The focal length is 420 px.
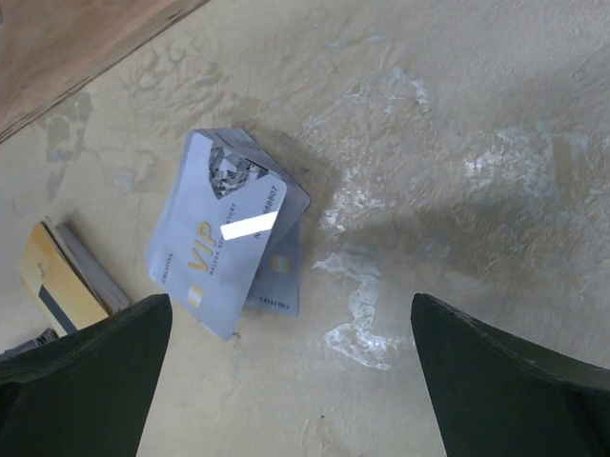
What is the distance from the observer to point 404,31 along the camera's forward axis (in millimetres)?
160

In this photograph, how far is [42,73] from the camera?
0.26 metres

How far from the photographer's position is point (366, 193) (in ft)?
0.59

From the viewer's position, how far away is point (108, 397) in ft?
0.31

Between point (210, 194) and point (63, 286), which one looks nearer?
point (210, 194)

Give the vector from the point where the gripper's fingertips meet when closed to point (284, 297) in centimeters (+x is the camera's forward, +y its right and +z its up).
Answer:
(6.3, -0.5, -0.7)

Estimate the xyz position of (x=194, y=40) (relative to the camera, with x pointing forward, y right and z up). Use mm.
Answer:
(209, -56, 95)

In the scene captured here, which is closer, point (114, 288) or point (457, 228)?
point (457, 228)

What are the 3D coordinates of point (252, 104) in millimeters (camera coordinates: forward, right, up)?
(199, -26, 60)

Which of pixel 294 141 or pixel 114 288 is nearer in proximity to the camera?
pixel 294 141

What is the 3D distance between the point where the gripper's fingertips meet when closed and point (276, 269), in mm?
62

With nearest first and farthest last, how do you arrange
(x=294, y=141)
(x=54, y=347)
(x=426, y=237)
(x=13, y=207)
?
1. (x=54, y=347)
2. (x=426, y=237)
3. (x=294, y=141)
4. (x=13, y=207)

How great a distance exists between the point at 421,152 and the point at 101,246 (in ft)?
0.73

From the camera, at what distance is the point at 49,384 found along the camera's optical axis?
72 mm

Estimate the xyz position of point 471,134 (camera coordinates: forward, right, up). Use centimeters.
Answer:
(15.5, 6.1, 3.5)

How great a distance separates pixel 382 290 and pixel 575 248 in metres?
0.07

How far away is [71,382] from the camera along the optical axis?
79mm

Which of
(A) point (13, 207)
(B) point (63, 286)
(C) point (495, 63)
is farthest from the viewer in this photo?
(A) point (13, 207)

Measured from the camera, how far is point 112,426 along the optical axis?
9.8 cm

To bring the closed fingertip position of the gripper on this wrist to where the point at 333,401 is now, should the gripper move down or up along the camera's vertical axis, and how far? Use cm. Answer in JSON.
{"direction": "down", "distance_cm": 5.9}

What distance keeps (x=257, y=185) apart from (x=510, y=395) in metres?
0.12

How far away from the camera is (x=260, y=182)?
0.568 feet

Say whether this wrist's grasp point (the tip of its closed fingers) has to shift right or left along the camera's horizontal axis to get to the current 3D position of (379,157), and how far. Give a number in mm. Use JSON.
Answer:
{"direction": "right", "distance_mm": 37}

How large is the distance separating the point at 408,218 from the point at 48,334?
310 millimetres

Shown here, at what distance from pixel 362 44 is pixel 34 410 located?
16.1cm

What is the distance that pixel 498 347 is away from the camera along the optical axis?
9.3 centimetres

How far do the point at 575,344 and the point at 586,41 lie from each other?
0.10m
